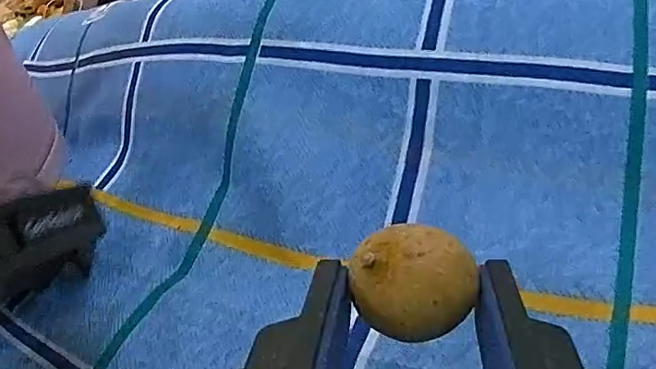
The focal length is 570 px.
**Question:** To put the blue checked cloth located at [459, 92] at the small yellow-brown fruit located at [413, 280], which way in the frame must it move? Select up or down.
(1) down
(2) up
**Answer:** (1) down

**Question:** From what you can see, is the small yellow-brown fruit located at [413, 280] narrow enough to fit between fingers opened to 6 centimetres?
(1) Yes
(2) No
**Answer:** (1) Yes

**Question:** Look at the small yellow-brown fruit located at [413, 280]. Is the blue checked cloth located at [459, 92] farther from the camera than that, or closer?
(1) closer
(2) farther
**Answer:** (2) farther

**Question:** Give the horizontal direction the blue checked cloth located at [459, 92] has to move in to be centred in the image.
(1) left
(2) right
**Answer:** (1) left

